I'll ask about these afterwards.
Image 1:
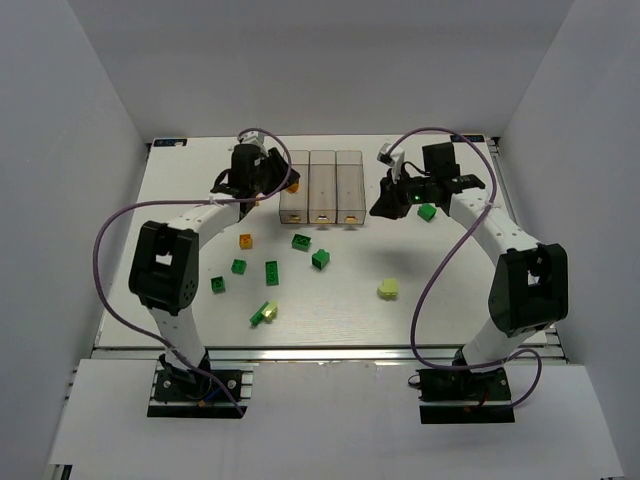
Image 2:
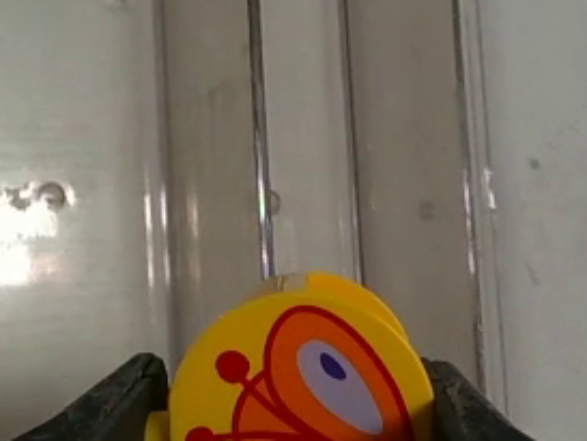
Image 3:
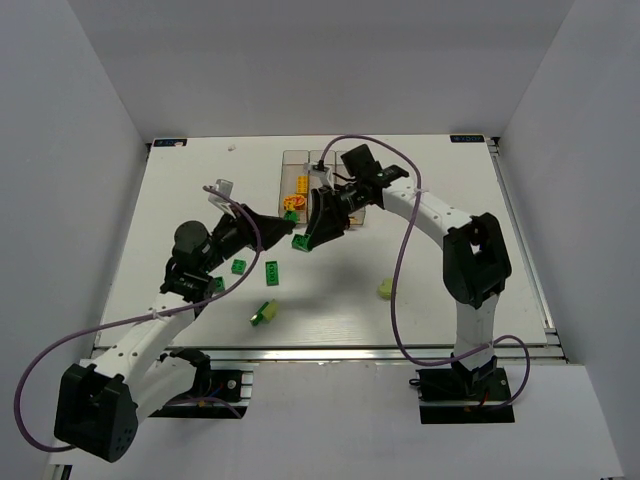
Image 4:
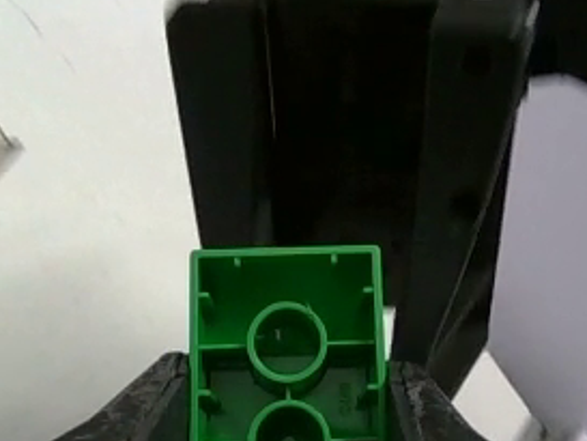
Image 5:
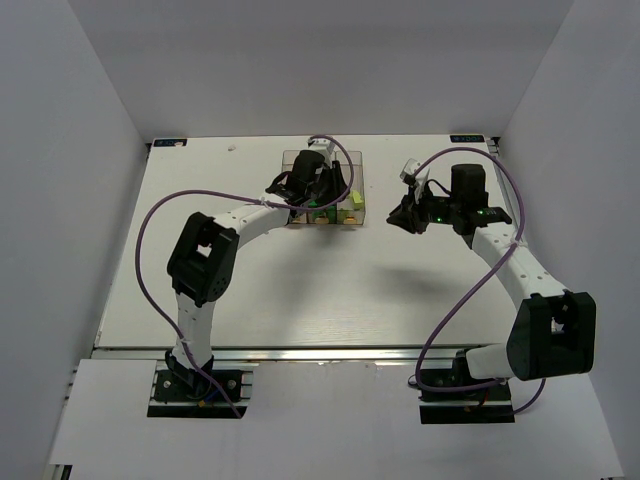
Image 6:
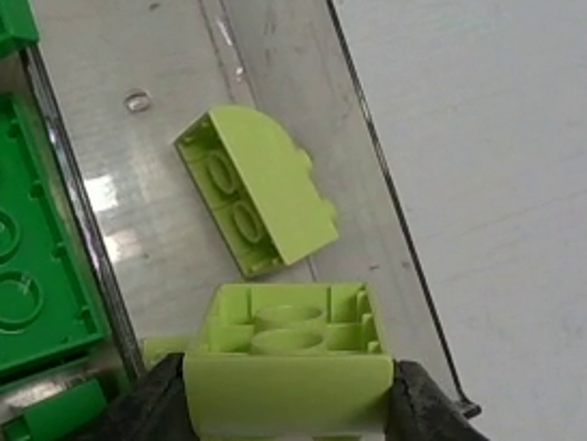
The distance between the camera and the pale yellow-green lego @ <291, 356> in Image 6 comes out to 0.129 m.
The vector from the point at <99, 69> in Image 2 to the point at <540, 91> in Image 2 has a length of 0.183 m.
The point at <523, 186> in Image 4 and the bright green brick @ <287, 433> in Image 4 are 0.701 m apart.
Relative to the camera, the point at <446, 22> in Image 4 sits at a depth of 0.186 m.
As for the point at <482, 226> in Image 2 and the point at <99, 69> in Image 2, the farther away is the point at <482, 226> in Image 2.
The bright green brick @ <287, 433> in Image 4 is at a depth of 0.135 m.
